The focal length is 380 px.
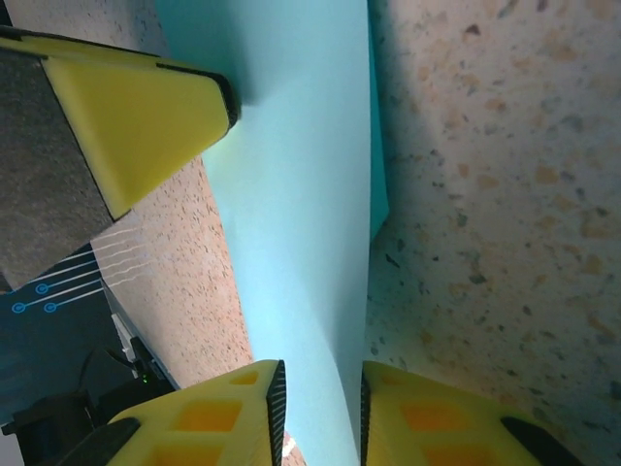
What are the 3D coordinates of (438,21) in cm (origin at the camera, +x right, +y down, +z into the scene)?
(2.1, -3.5, 6.2)

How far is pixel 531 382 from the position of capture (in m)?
0.07

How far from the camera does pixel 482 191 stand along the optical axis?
65 mm

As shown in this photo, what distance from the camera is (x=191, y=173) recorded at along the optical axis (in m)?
0.17

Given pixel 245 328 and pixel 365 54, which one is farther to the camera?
pixel 245 328

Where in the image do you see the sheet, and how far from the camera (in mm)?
[290, 175], 108 mm

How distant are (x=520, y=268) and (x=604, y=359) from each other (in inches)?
0.71

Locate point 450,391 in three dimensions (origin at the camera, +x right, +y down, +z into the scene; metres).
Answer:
(0.026, 0.029, 0.071)

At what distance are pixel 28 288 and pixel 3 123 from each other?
68.5 centimetres

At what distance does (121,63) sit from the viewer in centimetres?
8.2

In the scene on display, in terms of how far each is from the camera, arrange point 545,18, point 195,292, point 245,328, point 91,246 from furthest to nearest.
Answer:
point 91,246
point 195,292
point 245,328
point 545,18

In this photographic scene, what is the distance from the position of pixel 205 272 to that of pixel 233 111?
10.5 cm

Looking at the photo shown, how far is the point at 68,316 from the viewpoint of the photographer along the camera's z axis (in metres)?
0.66

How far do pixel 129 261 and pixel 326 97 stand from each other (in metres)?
0.34

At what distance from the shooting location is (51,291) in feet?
2.09

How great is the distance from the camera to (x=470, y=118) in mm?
63

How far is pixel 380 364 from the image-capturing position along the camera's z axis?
0.276 feet

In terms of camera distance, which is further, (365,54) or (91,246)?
(91,246)
